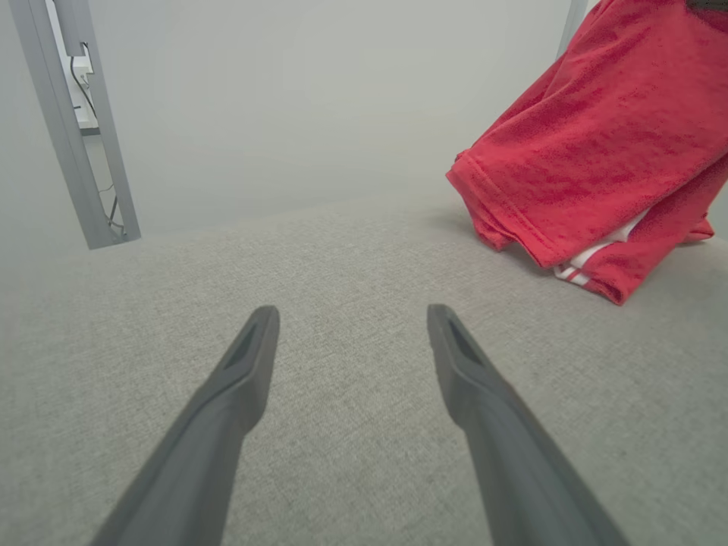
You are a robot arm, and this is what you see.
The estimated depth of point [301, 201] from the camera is 69 centimetres.
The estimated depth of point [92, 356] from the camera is 18 centimetres.
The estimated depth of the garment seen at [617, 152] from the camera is 25 centimetres.
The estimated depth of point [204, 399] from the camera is 7 centimetres.
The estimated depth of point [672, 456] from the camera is 16 centimetres.
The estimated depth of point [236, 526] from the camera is 12 centimetres.
